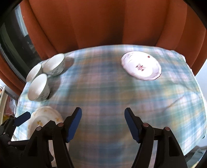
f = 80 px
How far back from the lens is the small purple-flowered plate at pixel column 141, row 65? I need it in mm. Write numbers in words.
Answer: Three hundred six millimetres.
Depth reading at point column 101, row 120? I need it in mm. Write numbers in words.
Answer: Two hundred nineteen millimetres.
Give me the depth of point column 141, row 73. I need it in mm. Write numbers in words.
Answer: Two hundred eighty-two millimetres.
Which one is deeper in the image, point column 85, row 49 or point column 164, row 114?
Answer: Point column 85, row 49.
